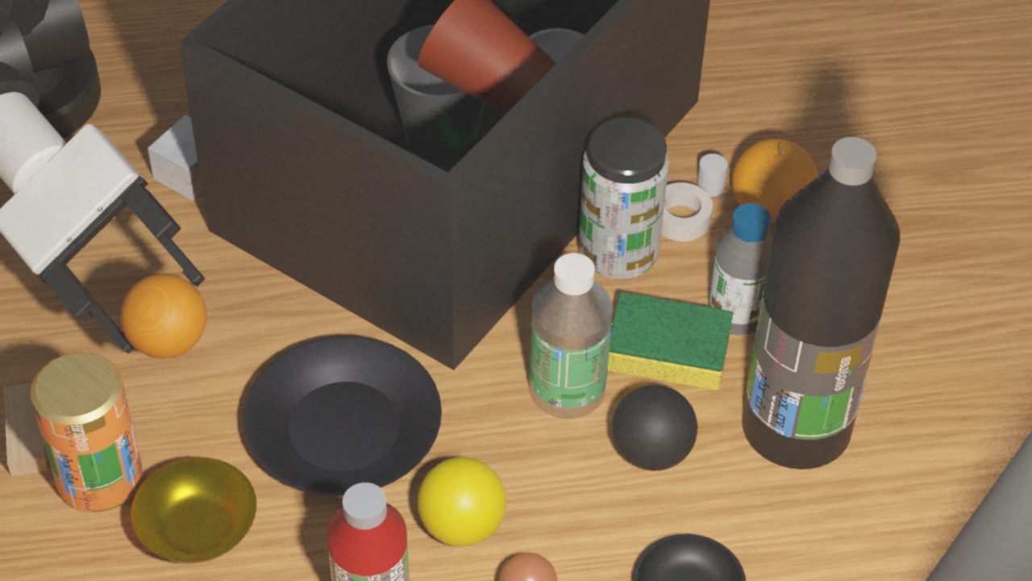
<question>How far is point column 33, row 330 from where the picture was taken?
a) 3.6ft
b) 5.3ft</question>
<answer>b</answer>
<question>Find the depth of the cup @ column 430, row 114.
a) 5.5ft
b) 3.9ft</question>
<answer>a</answer>
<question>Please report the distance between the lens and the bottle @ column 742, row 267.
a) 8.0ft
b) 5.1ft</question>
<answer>b</answer>
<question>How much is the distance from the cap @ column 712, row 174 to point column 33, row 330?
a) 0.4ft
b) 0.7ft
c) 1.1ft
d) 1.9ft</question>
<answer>d</answer>
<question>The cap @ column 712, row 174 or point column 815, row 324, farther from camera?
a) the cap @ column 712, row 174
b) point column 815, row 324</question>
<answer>a</answer>
